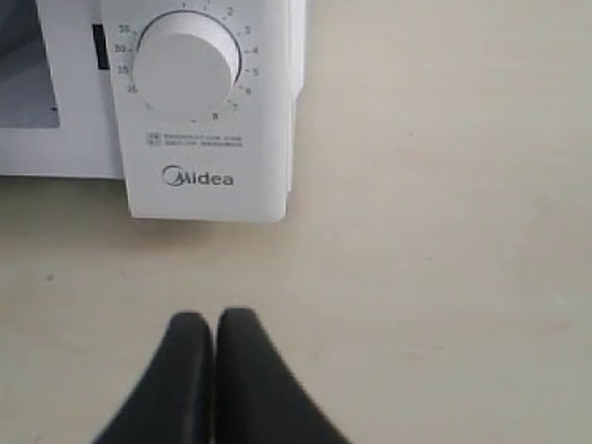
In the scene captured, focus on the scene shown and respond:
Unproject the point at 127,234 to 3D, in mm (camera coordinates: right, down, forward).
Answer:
(-89, 7, 405)

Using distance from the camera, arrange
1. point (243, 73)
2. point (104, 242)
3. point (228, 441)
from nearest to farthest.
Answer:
point (228, 441) < point (243, 73) < point (104, 242)

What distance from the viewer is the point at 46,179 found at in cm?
44.2

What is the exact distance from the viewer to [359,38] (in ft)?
1.918

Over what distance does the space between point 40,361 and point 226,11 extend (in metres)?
0.171

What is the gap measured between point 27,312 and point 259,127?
5.50 inches

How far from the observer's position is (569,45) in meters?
0.573

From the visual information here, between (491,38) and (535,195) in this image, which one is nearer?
(535,195)

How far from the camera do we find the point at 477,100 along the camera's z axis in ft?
1.682

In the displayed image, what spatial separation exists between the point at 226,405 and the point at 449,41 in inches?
20.58

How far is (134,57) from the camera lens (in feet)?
1.036

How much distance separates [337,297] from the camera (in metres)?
0.372

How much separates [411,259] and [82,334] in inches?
6.37

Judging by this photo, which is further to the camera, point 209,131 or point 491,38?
point 491,38

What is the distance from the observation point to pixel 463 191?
0.437 metres

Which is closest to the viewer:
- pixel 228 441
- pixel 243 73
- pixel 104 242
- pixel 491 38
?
pixel 228 441

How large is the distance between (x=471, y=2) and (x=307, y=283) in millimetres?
354

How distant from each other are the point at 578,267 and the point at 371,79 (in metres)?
0.203

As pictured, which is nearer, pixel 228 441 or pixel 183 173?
pixel 228 441

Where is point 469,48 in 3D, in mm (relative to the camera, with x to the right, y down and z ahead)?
(124, -125, 570)

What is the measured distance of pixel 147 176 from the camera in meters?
0.366

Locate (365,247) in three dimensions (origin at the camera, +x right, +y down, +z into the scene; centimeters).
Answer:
(3.5, 1.2, 40.0)

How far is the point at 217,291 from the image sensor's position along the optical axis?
374mm
